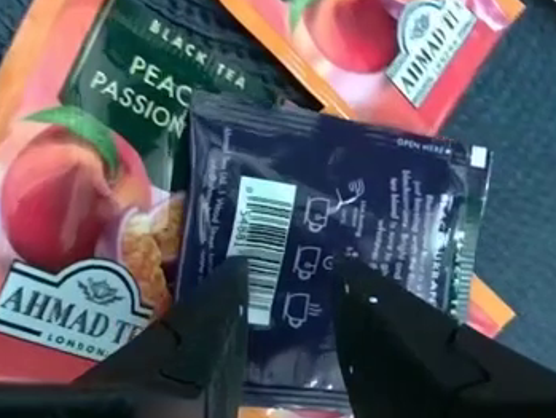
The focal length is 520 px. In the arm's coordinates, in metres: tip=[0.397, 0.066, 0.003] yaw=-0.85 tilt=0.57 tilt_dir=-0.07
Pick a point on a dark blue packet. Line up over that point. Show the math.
Dark blue packet: pixel (341, 238)
Where the gripper would land: (270, 277)
Offset right in the picture ≈ 0.017 m
Offset up in the picture ≈ 0.007 m
Picture right, in the arm's axes = (cos(yaw), sin(yaw)) = (cos(-0.85), sin(-0.85)) = (0.660, -0.751)
Picture up, in the arm's axes = (-sin(yaw), cos(yaw)) = (0.751, 0.660)
Move = offset right × picture right + offset up × picture up = 0.017 × (0.660, -0.751) + 0.007 × (0.751, 0.660) = (0.016, -0.008) m
Target = tip + move = (0.397, 0.066) + (0.016, -0.008) = (0.413, 0.058) m
Distance to move = √(0.016² + (-0.008)²) = 0.018 m
Already lined up (within 0.02 m)? 0.018 < 0.02, so yes
